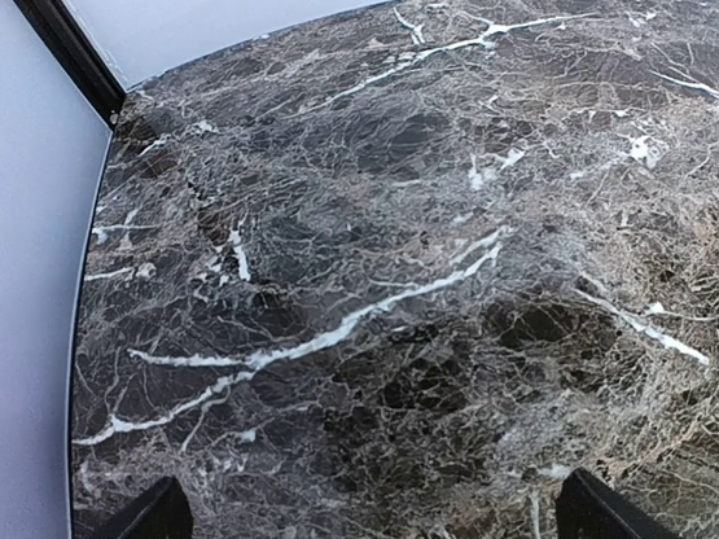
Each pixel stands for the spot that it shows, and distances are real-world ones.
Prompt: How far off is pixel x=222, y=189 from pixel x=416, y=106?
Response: approx 145 mm

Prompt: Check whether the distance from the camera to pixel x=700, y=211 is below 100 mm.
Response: No.

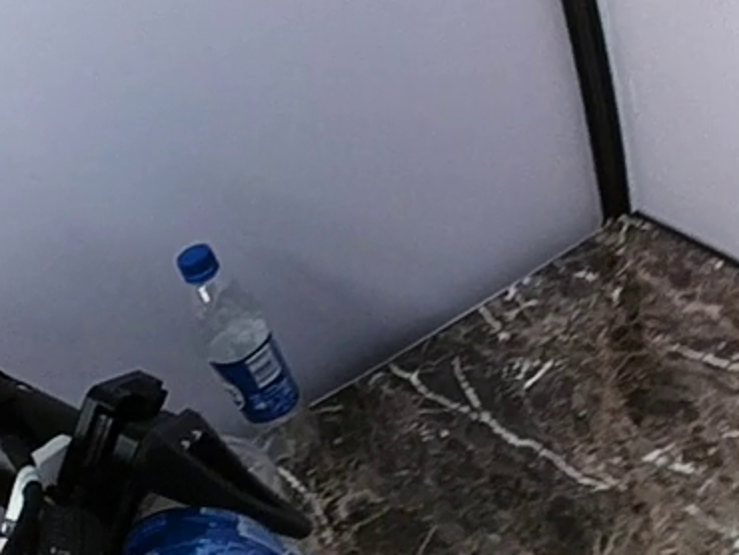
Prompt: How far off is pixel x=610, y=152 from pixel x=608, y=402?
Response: approx 349 mm

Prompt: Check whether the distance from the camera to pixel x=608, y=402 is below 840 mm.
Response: Yes.

